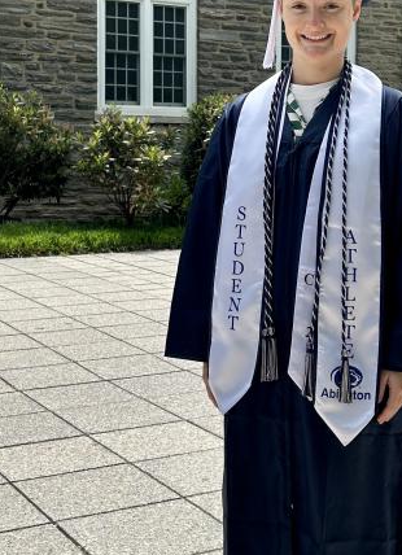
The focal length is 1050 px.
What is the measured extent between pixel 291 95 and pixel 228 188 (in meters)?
0.33

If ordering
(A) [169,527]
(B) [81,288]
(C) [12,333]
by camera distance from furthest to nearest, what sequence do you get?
1. (B) [81,288]
2. (C) [12,333]
3. (A) [169,527]

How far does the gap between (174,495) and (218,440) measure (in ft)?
2.81

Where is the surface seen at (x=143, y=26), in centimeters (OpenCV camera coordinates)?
(-93, -403, 1661)

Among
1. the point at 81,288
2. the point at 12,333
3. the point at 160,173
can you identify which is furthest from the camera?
the point at 160,173

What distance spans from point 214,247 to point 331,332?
44cm

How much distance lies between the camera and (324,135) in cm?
282

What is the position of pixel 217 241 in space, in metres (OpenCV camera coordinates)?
(0.05, -0.10, 2.98)

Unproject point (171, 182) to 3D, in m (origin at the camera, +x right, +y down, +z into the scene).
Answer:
(-0.44, -1.44, 15.79)

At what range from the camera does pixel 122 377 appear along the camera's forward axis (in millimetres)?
7042

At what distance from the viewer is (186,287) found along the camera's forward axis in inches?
119

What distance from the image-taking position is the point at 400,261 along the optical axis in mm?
2775

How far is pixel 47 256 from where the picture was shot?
13.7m

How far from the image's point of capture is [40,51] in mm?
15729

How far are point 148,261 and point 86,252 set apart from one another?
1221 millimetres

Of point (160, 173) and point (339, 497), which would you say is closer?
point (339, 497)

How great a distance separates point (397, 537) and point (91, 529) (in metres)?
1.84

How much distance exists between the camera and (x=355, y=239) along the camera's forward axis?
9.08 feet

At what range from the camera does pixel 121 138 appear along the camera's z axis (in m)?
15.0

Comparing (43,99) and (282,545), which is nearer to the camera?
(282,545)

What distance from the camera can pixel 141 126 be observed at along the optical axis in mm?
15154

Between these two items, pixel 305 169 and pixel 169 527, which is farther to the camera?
pixel 169 527

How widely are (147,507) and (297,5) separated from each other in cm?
253
